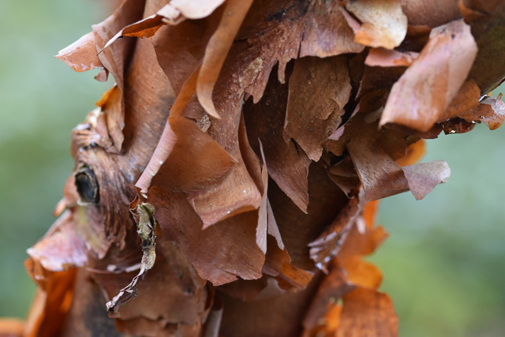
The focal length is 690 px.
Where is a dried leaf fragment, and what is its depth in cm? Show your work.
Location: (147, 257)
Edges: (119, 316), (152, 206)
Size in pixels = √((152 - 119)² + (316 - 206)²) = 115 px
Actual size ≈ 4.0 cm
Distance = focal length × actual size / size in pixels = 690 × 4.0 / 115 = 24.0 cm
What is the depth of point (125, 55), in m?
0.272
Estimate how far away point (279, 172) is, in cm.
25.4
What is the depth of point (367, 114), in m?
0.241
